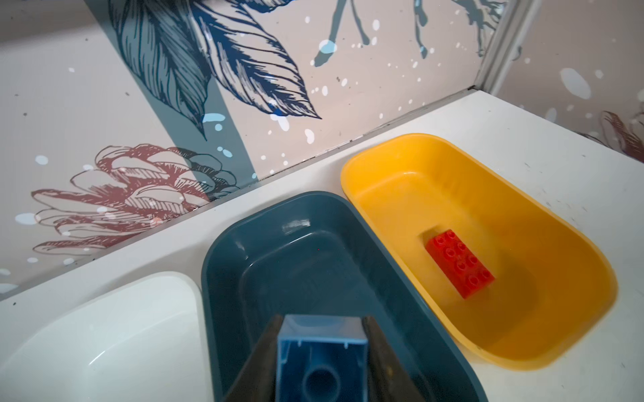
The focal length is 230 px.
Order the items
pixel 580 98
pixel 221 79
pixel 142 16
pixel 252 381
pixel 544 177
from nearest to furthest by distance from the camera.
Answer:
1. pixel 252 381
2. pixel 142 16
3. pixel 221 79
4. pixel 544 177
5. pixel 580 98

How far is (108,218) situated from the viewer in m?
0.327

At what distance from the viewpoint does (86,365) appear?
0.730 ft

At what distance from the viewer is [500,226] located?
271 millimetres

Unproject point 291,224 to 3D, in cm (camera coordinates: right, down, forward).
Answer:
(-3.6, 3.3, 28.1)

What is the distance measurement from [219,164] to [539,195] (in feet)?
1.557

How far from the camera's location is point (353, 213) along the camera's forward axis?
24.0 centimetres

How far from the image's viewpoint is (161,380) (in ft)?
0.704

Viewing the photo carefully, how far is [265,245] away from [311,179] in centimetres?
13.7

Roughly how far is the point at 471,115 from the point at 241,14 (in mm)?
436

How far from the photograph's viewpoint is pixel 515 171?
1.140ft

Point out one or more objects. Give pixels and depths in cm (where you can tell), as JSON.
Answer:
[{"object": "white tub", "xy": [104, 314], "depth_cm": 21.5}, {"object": "blue brick", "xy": [322, 365]}, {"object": "dark teal tub", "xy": [223, 250], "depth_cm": 23.8}]

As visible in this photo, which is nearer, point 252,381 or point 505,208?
point 252,381

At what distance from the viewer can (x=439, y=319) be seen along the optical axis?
174mm

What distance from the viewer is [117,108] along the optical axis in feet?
0.870

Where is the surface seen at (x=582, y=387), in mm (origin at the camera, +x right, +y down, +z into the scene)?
(223, 153, 192)

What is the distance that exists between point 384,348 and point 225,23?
0.335 m

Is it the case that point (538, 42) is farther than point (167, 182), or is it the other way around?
point (538, 42)
